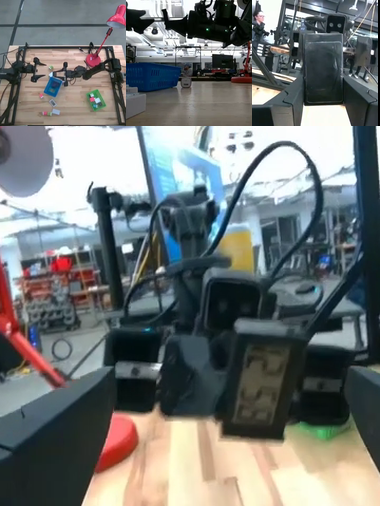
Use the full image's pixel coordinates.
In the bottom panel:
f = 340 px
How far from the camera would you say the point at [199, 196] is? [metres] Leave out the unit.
0.523
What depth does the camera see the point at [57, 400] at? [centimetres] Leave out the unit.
7.9
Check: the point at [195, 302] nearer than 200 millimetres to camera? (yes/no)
No
